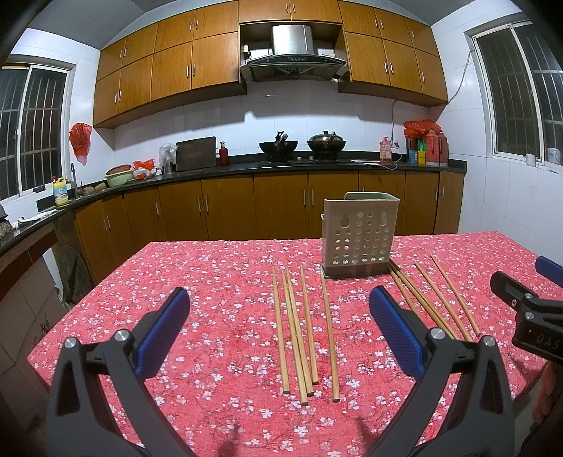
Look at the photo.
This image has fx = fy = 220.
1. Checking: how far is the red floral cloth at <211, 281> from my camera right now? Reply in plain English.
Somewhere near 37.6 cm.
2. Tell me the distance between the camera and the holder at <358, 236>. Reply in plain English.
Roughly 34.4 cm.
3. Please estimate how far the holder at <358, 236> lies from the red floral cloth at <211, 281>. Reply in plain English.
The distance is about 27.2 cm.
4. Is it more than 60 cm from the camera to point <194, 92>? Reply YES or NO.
YES
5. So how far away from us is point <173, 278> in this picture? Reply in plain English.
Roughly 38.3 cm from the viewpoint.
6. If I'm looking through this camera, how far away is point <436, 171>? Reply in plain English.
It's 143.1 cm away.
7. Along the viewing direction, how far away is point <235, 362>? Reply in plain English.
Close to 20.9 cm.
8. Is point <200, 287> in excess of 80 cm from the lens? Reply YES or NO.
NO
